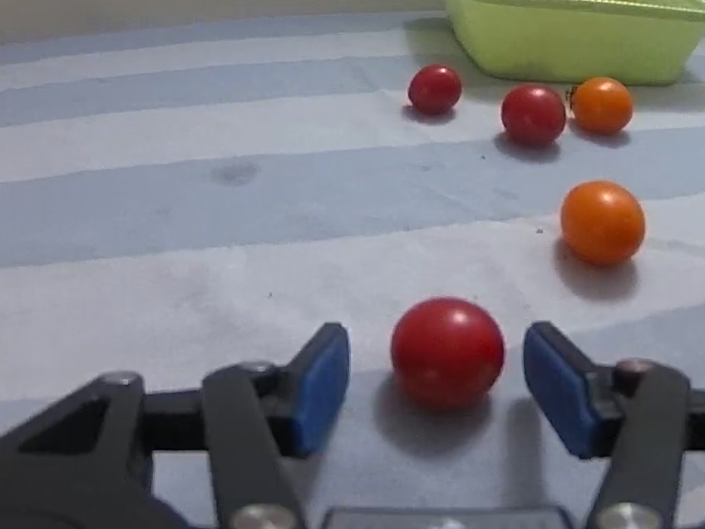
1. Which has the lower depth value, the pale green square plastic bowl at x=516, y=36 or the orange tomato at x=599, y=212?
The orange tomato
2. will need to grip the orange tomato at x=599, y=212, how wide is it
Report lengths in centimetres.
Approx. 3.0 cm
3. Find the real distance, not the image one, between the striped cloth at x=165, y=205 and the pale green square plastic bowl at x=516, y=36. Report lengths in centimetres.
Approx. 21.6 cm
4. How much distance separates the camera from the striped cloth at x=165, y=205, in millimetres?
Approx. 233 mm
